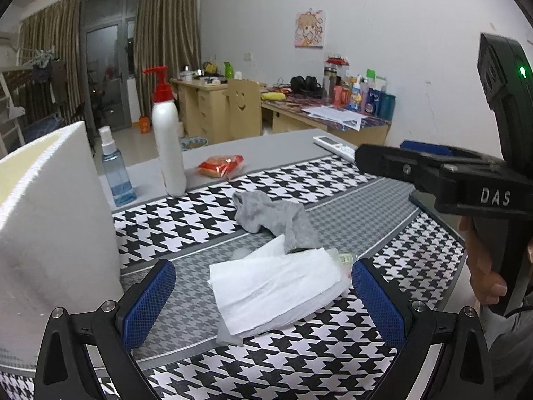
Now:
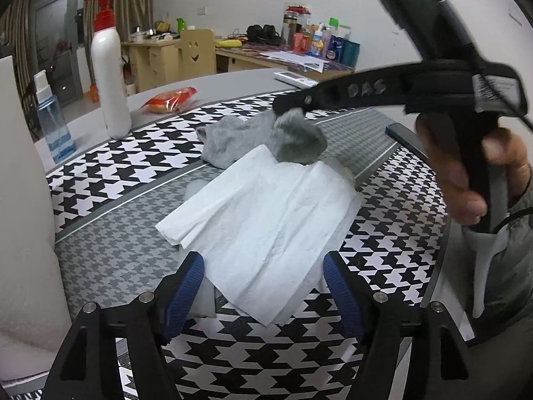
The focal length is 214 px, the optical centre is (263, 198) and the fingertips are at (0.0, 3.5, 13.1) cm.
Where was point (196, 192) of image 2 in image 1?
[241, 258]
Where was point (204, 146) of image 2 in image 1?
[239, 211]
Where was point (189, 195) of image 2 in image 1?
[234, 258]
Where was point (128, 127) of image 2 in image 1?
[184, 188]
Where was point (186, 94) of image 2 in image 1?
[235, 162]
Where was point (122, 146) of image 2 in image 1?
[179, 205]
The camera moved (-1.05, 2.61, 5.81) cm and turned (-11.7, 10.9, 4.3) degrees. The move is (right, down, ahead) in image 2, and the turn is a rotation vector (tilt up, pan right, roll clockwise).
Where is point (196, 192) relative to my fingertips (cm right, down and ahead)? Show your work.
In image 1: (241, 258)
Lens distortion: too large to triangulate
Estimated depth ≈ 16.1 cm
Right of the camera ≈ -5.2 cm
Down from the camera ≈ -0.5 cm
Offset = (right, down, depth) - fingertips = (-5.2, -0.5, 16.1) - (0.0, 3.5, 13.1) = (-5.2, -4.0, 3.0) cm
Would closing now pinch that exact spot? no
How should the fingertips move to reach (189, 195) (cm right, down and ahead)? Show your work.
In image 1: (234, 258)
Lens distortion: too large to triangulate
Estimated depth ≈ 16.2 cm
Right of the camera ≈ -5.9 cm
Down from the camera ≈ -0.2 cm
Offset = (right, down, depth) - fingertips = (-5.9, -0.2, 16.2) - (0.0, 3.5, 13.1) = (-5.9, -3.7, 3.1) cm
Would closing now pinch that exact spot? no
